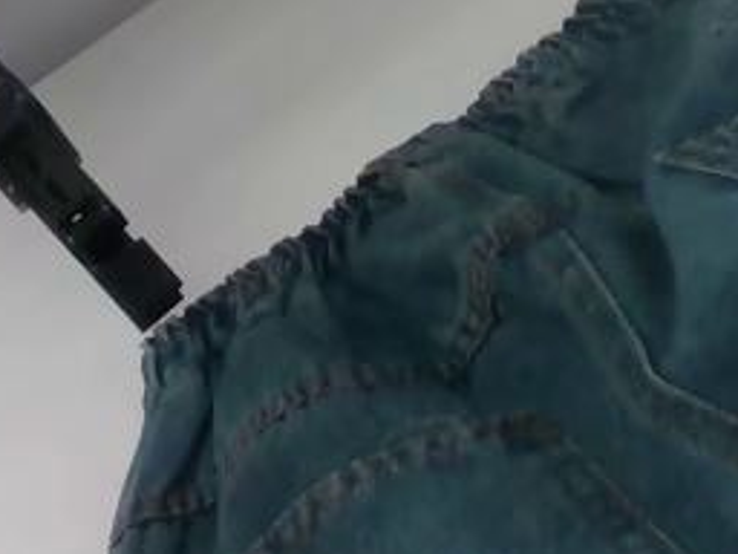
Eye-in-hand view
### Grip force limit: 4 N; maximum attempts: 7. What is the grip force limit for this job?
The grip force limit is 4 N.

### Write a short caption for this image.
Gripper at the edge of a denim garment

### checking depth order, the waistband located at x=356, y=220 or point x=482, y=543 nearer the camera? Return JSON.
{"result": "point x=482, y=543"}

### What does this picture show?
A blue denim garment with a gathered edge and thick seams is spread against a plain pale surface, with a black gripper finger reaching its edge from the left.

